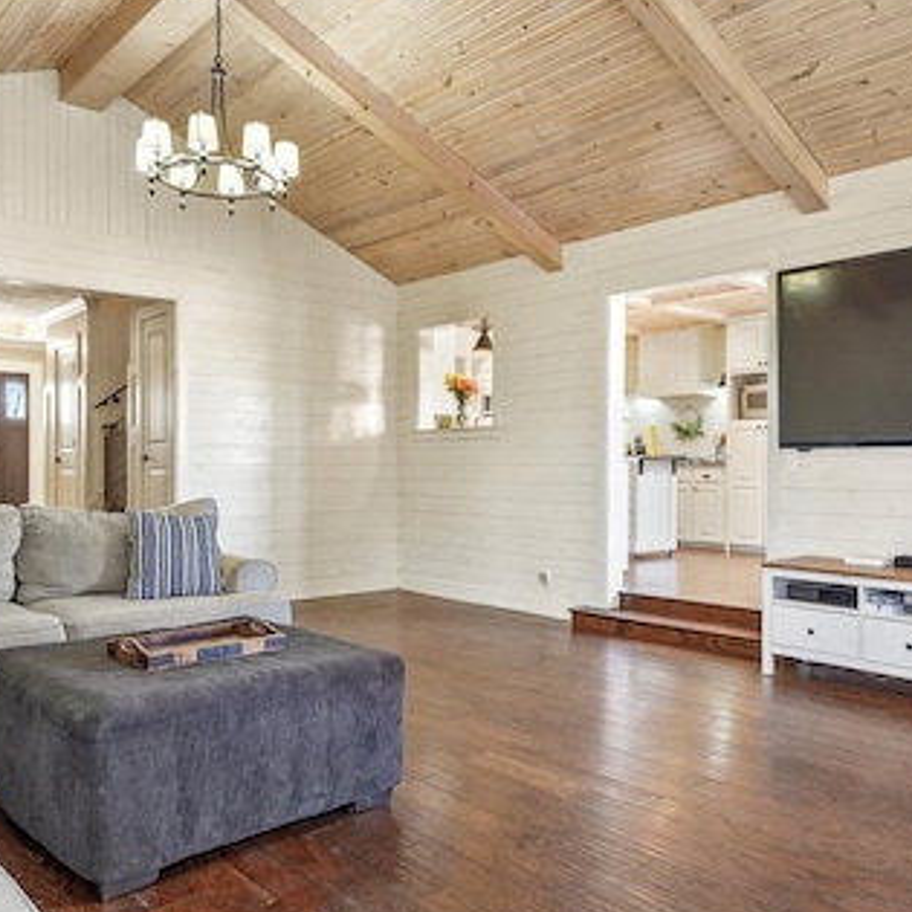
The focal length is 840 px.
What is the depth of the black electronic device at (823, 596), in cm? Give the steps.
Opposite edges: (782, 589), (858, 598)
True size ≈ 39.9 cm
Apparent size = sqrt((858 - 782)^2 + (598 - 589)^2) = 77 px
Depth = focal length * true size / apparent size = 840 * 39.9 / 77 = 435.3 cm
